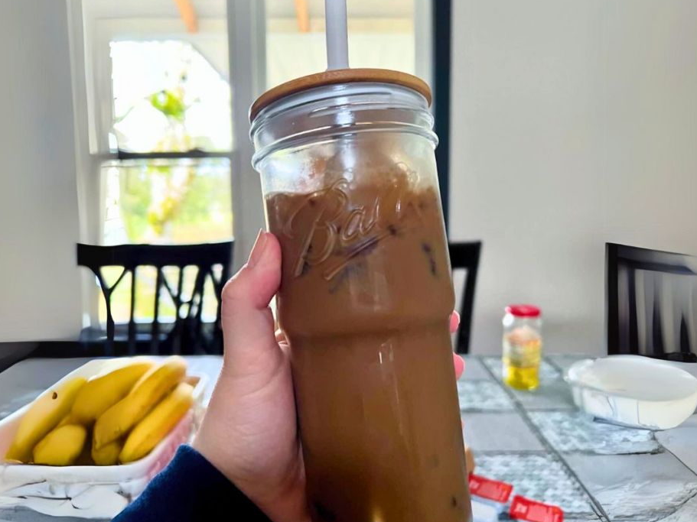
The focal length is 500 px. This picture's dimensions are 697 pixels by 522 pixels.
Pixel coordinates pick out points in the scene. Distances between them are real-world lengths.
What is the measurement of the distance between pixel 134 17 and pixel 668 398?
2.85 ft

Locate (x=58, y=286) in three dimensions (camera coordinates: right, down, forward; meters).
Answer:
(-0.37, 0.03, 0.65)

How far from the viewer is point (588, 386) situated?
2.26 ft

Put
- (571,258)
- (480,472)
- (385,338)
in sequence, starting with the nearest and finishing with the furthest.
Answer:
(385,338) < (480,472) < (571,258)

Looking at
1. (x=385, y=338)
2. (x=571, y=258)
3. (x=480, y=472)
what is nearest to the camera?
(x=385, y=338)

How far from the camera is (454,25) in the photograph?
0.70 meters

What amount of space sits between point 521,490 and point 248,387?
14.3 inches

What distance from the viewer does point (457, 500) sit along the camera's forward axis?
33 centimetres

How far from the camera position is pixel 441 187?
738mm

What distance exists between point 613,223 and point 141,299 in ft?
2.26

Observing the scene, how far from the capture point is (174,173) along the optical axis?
27.6 inches

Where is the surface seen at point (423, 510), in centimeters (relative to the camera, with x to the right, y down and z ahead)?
(5, 16, 31)

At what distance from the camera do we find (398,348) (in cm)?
31

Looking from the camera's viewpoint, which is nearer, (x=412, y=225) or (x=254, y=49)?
(x=412, y=225)

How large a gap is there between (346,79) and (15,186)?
0.52 metres

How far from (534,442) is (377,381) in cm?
46

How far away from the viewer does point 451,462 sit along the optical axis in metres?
0.33

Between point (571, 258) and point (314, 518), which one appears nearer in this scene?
point (314, 518)

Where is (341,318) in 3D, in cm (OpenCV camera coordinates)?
(0, 3, 30)

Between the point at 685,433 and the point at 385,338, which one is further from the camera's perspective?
the point at 685,433

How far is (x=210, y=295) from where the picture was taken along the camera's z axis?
77 cm

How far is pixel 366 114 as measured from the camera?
1.01ft

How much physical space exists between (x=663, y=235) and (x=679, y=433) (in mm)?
271
